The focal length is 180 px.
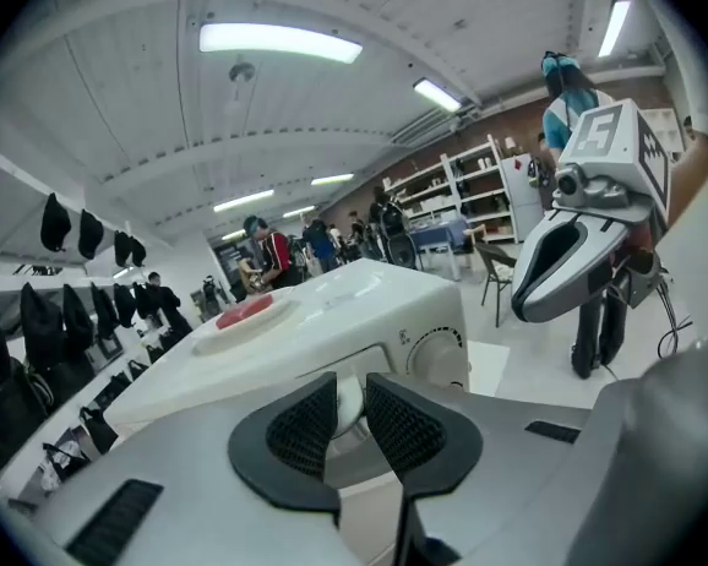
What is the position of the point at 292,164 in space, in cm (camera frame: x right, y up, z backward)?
(-128.7, 249.6, -337.8)

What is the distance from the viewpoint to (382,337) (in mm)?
126

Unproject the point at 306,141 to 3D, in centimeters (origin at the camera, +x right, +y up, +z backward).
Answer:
(-77.5, 237.8, -259.3)

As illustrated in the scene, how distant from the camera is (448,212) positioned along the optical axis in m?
3.519

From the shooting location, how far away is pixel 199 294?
411.4 cm

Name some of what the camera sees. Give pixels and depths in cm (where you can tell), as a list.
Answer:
- white door handle [347,411]
- dial [437,350]: 12.8 cm

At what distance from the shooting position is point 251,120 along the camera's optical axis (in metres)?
1.736

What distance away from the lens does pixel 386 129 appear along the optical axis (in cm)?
320.1

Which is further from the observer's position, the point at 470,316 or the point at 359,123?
the point at 359,123

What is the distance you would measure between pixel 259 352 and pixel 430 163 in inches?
191.91

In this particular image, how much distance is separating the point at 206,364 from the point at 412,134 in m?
4.814

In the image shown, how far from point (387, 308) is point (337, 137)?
3879 mm

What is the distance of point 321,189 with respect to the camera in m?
4.946

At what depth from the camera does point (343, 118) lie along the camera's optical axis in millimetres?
2457

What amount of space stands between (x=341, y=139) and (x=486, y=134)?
9.479ft

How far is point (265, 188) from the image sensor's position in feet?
12.637

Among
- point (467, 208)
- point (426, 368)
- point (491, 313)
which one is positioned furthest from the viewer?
point (467, 208)

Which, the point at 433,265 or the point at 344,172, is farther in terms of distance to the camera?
the point at 344,172
